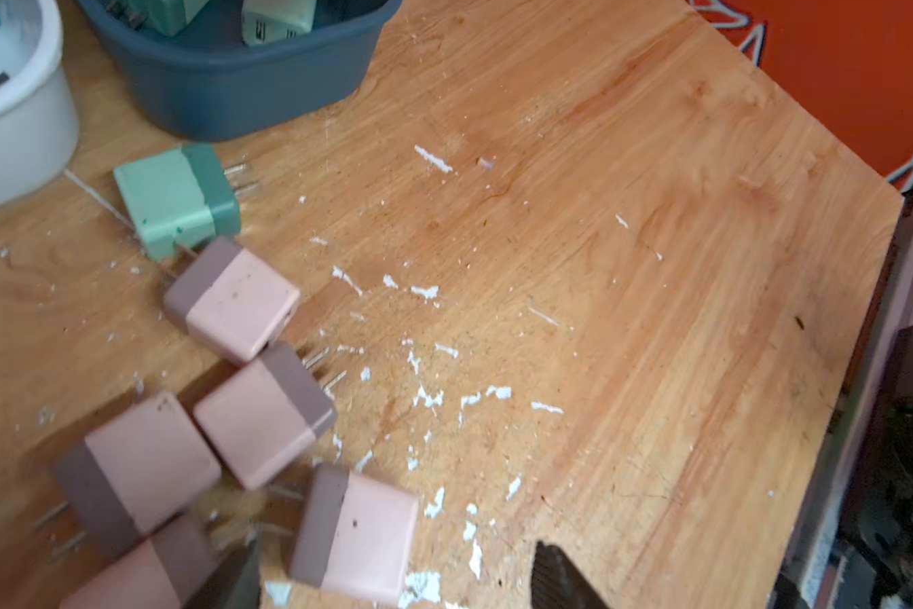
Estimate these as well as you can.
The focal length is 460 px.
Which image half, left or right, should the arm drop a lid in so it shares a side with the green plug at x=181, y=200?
left
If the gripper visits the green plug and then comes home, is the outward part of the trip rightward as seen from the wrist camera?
no
